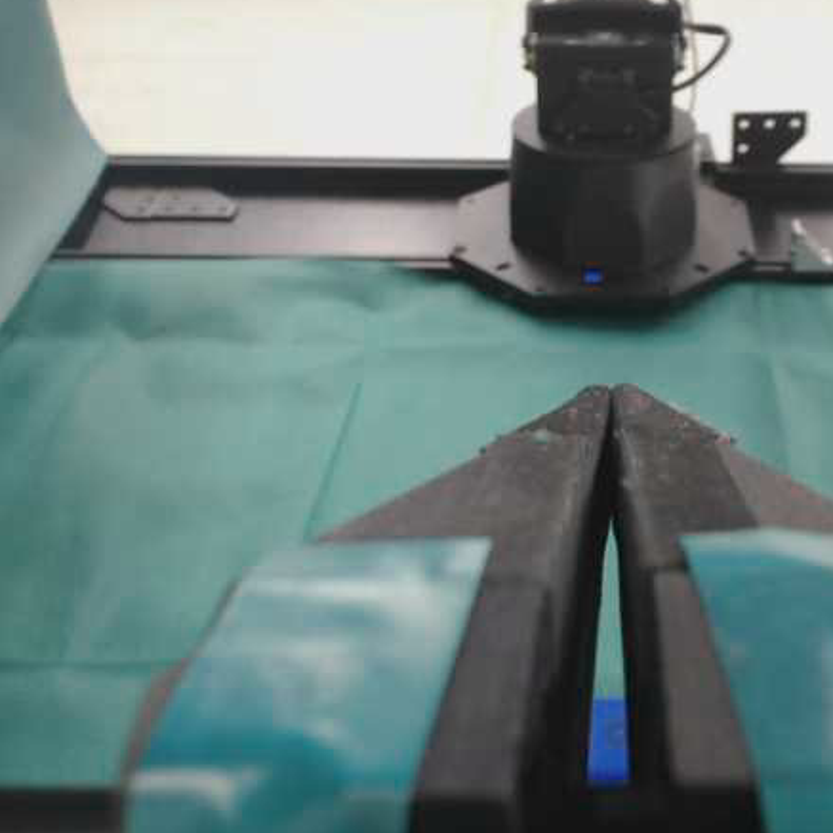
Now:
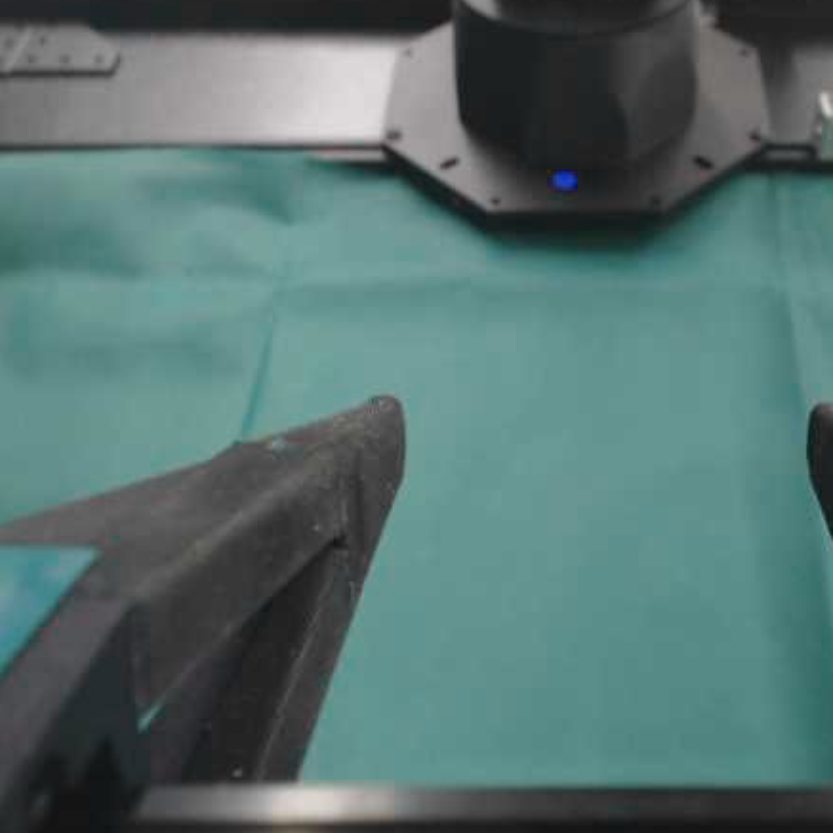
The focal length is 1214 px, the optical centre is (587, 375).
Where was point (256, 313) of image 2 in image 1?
[350, 365]
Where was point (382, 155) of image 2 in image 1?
[450, 264]
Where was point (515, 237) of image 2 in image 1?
[554, 319]
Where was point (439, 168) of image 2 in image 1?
[495, 269]
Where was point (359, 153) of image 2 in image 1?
[432, 263]
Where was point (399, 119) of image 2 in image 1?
[464, 239]
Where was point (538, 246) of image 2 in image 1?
[572, 326]
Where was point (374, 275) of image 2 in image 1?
[443, 343]
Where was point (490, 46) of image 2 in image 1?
[538, 176]
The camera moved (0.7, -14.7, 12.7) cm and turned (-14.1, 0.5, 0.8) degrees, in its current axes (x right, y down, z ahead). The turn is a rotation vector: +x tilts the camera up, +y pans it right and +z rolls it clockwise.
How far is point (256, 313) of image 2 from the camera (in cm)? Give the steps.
Same point in image 1: (350, 365)
Lens distortion: small
With the camera's turn undone = (350, 365) rotated by (14.1, -0.5, -0.8) degrees = (329, 63)
Parallax in y = 63 − 313 = -250 px
Pixels from centre = 63 − 375 = -312 px
Depth = (focal length × move down − pixels from centre × move ahead) ÷ parallax = (1214 × (-14.7) − (-312) × 12.7) ÷ (-250) = (-17845.8 − (-3962.4)) ÷ (-250) = -13883.4 ÷ (-250) = 55.5 cm
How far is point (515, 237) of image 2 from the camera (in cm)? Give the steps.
Same point in image 1: (554, 319)
Lens distortion: small
With the camera's turn undone = (554, 319) rotated by (14.1, -0.5, -0.8) degrees = (539, 10)
Parallax in y = 10 − 237 = -227 px
Pixels from centre = 10 − 375 = -365 px
Depth = (focal length × move down − pixels from centre × move ahead) ÷ parallax = (1214 × (-14.7) − (-365) × 12.7) ÷ (-227) = (-17845.8 − (-4635.5)) ÷ (-227) = -13210.3 ÷ (-227) = 58.2 cm
